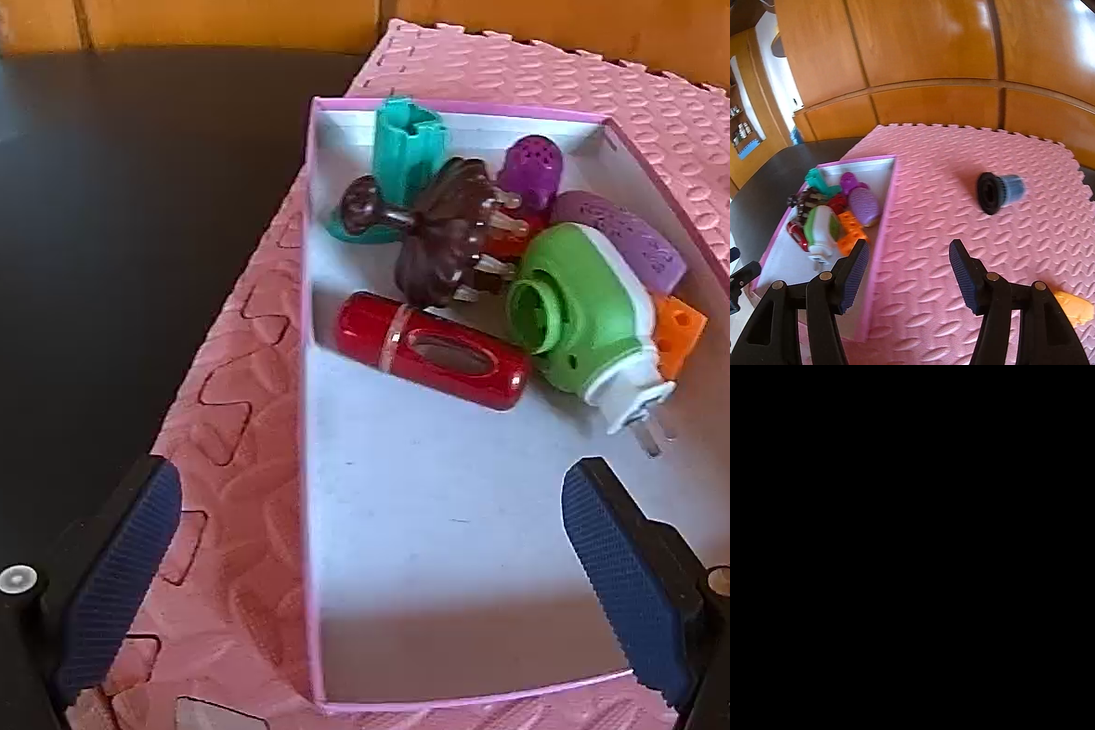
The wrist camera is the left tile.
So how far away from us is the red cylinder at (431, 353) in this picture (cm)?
19.7 cm
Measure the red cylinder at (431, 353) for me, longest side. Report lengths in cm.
7.2 cm
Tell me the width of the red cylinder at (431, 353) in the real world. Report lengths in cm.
2.5 cm
